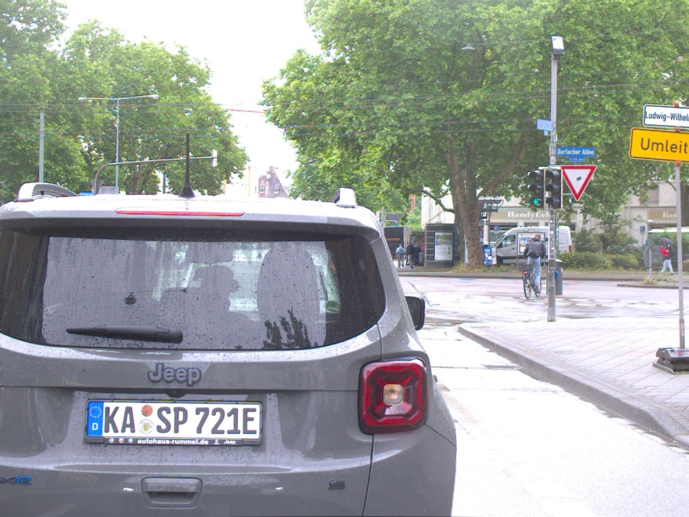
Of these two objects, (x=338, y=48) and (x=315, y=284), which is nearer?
(x=315, y=284)

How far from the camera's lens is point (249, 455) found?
4.39m

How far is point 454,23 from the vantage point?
71.7m

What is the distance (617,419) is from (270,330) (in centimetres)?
948

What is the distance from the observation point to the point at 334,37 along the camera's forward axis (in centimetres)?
7589

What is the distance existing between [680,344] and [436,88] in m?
52.6

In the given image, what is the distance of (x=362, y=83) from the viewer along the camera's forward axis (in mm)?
73853

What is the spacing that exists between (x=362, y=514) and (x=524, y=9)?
65.9 m

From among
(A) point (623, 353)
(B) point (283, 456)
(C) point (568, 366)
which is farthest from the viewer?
(A) point (623, 353)

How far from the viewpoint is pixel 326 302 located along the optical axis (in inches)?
174

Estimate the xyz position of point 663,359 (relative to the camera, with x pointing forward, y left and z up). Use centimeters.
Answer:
(1858, -402, -126)

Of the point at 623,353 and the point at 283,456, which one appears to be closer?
the point at 283,456

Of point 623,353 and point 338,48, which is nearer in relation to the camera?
point 623,353

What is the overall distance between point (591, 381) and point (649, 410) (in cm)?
274

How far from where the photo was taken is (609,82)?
70314mm

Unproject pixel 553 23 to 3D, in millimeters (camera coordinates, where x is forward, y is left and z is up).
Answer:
(68555, -9731, 10867)

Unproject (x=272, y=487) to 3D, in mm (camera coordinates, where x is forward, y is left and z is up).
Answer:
(4312, 211, -664)

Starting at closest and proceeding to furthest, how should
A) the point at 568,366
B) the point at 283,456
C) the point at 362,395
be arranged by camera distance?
the point at 283,456 < the point at 362,395 < the point at 568,366

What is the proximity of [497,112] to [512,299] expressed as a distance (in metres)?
34.1

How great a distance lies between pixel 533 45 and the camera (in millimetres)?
68649

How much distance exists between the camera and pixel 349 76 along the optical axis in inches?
2973

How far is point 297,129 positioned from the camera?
76745mm

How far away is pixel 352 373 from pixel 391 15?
69580mm
